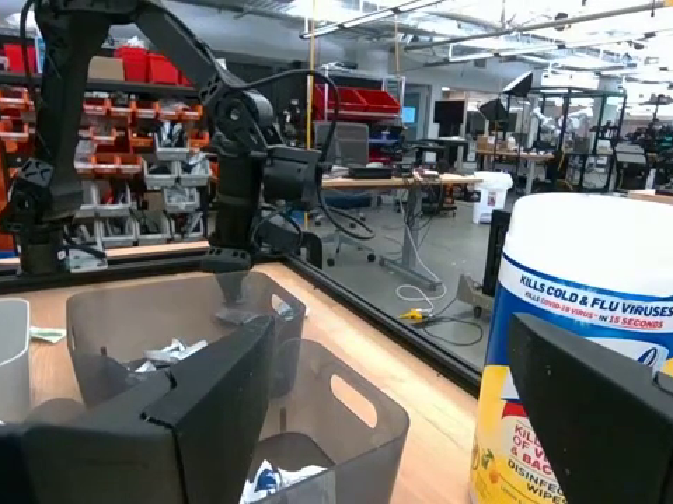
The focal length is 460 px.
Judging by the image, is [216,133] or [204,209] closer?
[216,133]

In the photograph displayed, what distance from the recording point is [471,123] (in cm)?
468.4

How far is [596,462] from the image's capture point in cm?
7.3

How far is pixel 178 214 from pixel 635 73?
5.066 metres

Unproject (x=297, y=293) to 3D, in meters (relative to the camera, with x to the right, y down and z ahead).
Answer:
(-0.055, 0.060, 0.654)

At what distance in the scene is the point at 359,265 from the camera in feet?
10.832

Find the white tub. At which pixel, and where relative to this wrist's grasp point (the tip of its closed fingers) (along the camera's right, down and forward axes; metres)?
[604,328], offset (0.116, 0.018, 0.104)

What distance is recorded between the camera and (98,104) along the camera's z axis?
82.14 inches

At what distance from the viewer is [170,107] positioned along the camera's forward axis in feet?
7.126

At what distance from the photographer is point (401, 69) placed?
5.059 m

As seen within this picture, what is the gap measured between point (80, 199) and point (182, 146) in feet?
5.318

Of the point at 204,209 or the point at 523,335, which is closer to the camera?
the point at 523,335

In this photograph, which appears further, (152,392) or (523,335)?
(523,335)

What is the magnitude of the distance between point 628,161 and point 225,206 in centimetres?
447.6

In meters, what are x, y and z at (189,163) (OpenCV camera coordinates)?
(-0.711, -0.432, 2.207)

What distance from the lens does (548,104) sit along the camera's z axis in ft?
15.657

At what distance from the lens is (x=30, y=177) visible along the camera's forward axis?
0.599 metres

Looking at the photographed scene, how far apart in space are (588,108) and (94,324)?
211.64 inches
